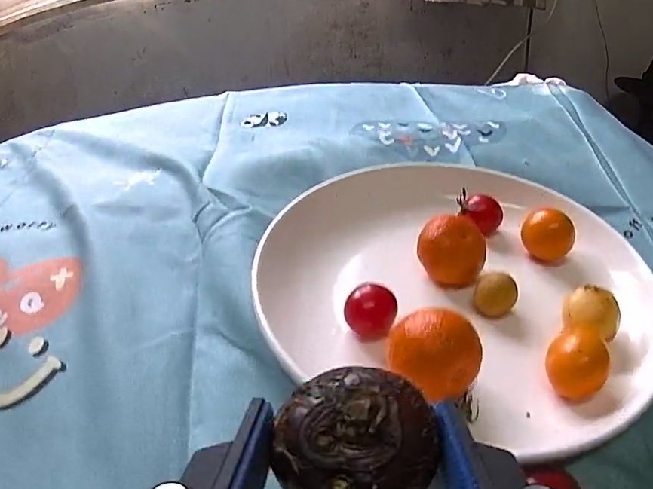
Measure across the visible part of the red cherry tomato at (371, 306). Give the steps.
Actual size ≈ 2.9 cm
Opposite edges: (358, 334), (382, 286)
Size in pixels = sqrt((382 - 358)^2 + (334 - 286)^2) = 54 px
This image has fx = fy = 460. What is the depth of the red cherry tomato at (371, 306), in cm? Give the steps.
Distance = focal length * actual size / size in pixels = 460 * 2.9 / 54 = 24.7 cm
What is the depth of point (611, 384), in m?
0.227
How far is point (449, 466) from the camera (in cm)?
10.5
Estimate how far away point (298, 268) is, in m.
0.286
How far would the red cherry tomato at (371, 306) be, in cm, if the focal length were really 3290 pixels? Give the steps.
Distance = focal length * actual size / size in pixels = 3290 * 2.9 / 54 = 176.7 cm
